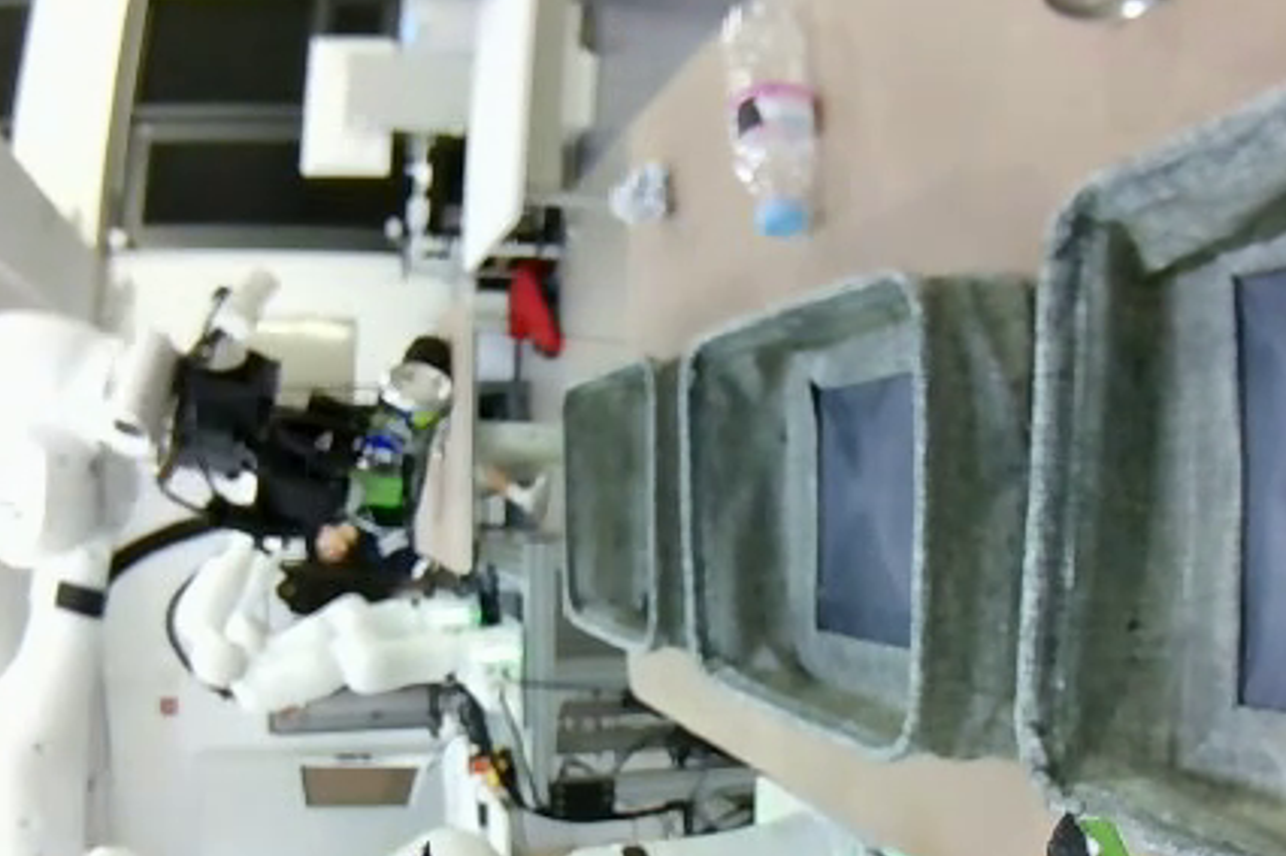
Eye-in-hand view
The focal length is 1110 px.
If this picture were rotated 90 degrees clockwise, which of the bottle at x=767, y=80 or the blue cap at x=782, y=216 would be further left?
the blue cap
Which of the bottle at x=767, y=80 or the blue cap at x=782, y=216 would a wiper moving downward from the image's top border reach sooner?
the bottle
